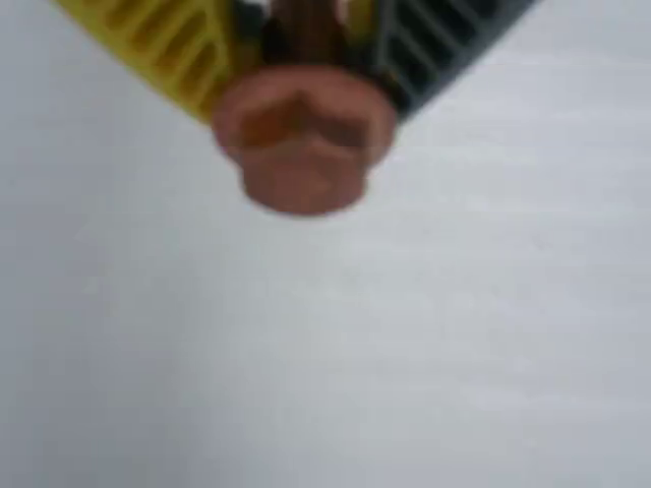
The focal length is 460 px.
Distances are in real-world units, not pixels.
What's the distance between the point at 508,434 and the point at 641,75?

~21.1 cm

What depth would a depth sensor at the camera report for the point at 508,434?

~24.4 cm

The point at 641,42: less than 34 cm from camera?

yep

